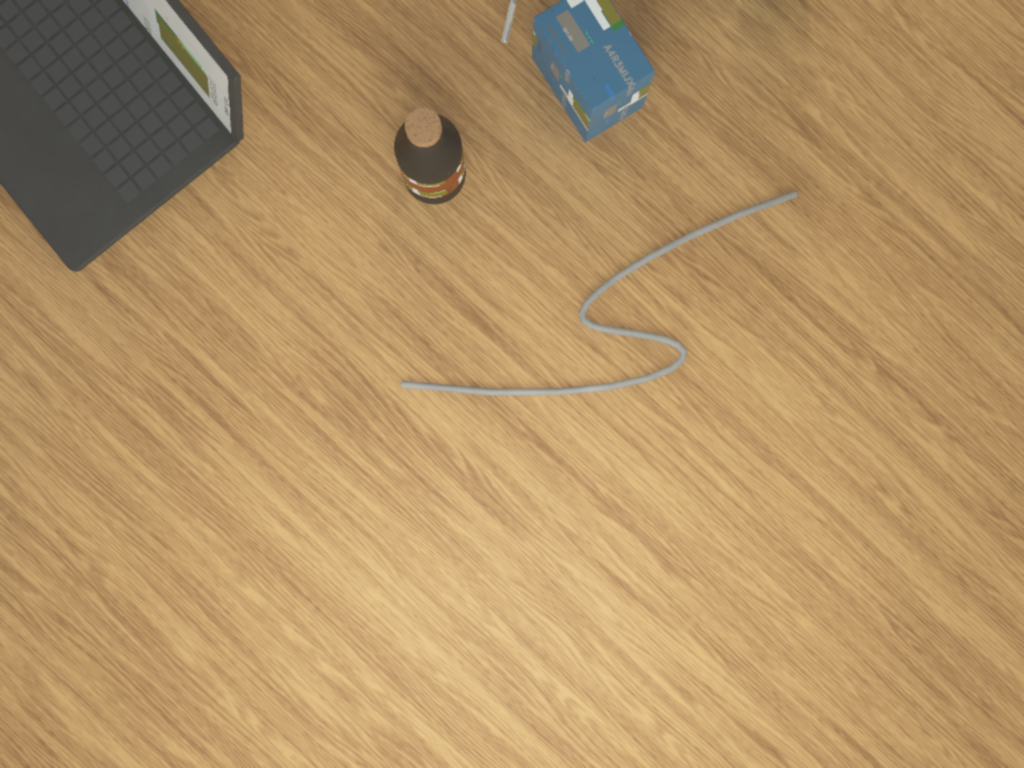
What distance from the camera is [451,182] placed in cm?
171.7

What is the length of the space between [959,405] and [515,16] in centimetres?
56.1

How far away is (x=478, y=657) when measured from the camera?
177.6 cm

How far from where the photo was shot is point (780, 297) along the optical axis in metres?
1.797

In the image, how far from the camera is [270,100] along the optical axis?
1.808 m

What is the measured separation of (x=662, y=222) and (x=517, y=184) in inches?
5.62

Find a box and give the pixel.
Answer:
[591, 63]

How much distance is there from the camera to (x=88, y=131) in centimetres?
179.3

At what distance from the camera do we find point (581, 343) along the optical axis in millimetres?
1794

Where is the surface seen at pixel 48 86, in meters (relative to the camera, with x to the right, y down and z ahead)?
(-0.440, -0.282, 1.796)

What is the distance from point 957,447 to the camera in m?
1.788

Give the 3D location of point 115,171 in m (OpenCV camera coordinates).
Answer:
(-0.375, -0.201, 1.791)

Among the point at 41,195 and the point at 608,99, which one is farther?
the point at 41,195

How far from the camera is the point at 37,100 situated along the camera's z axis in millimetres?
1796

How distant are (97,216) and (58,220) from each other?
3.7 centimetres

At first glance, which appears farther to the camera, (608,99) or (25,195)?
(25,195)

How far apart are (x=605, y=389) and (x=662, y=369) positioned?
0.187 ft
